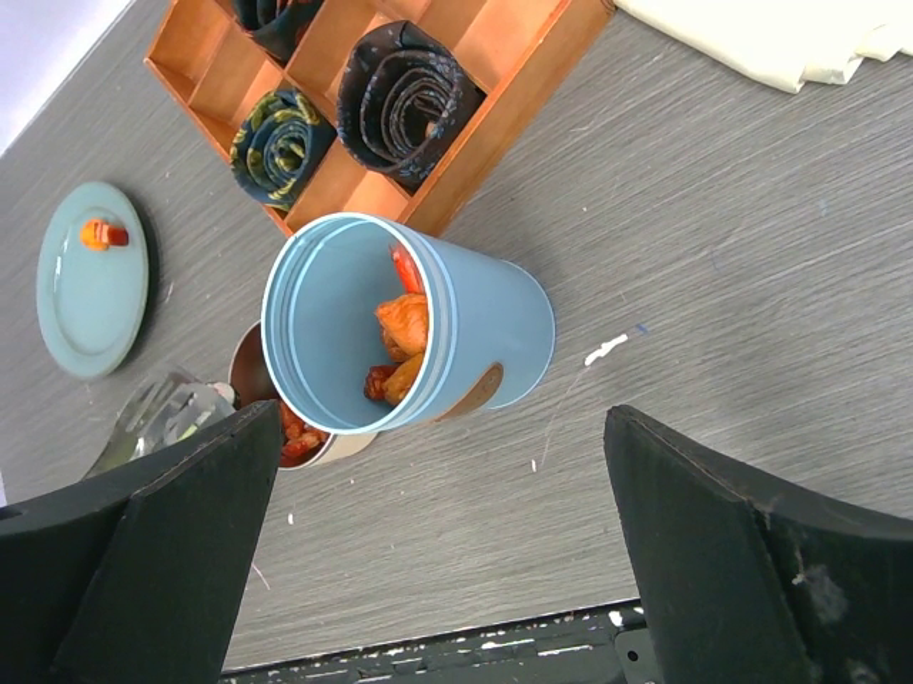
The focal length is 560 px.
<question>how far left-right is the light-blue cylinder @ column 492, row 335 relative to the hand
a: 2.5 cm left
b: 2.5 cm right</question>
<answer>b</answer>
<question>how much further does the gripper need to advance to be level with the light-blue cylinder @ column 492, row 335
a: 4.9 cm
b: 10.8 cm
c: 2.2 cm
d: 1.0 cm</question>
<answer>b</answer>
